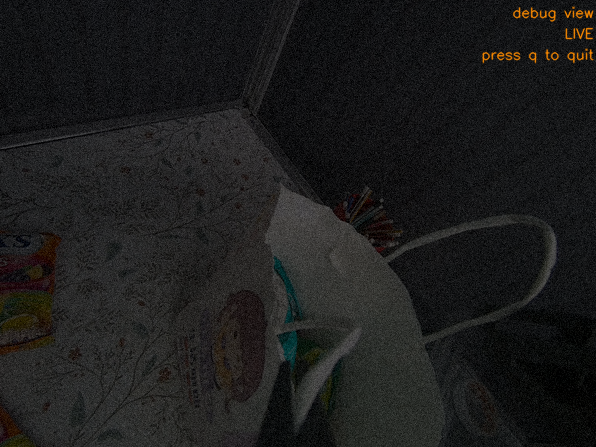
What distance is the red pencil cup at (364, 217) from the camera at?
The red pencil cup at (364, 217) appears at a camera distance of 482 mm.

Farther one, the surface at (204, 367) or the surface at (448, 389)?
From the camera's viewpoint, the farther of the surface at (204, 367) and the surface at (448, 389) is the surface at (448, 389).

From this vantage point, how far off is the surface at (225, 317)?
From where the picture was taken, the surface at (225, 317) is about 227 mm away.

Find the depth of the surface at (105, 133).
The z-distance from the camera to the surface at (105, 133) is 469 mm.

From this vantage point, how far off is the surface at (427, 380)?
The depth of the surface at (427, 380) is 209 mm.

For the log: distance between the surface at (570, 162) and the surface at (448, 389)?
The direct distance between the surface at (570, 162) and the surface at (448, 389) works out to 445 mm.

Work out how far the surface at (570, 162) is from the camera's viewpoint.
Looking through the camera, the surface at (570, 162) is about 381 mm away.

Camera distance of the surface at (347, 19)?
The surface at (347, 19) lies at roughly 502 mm from the camera.

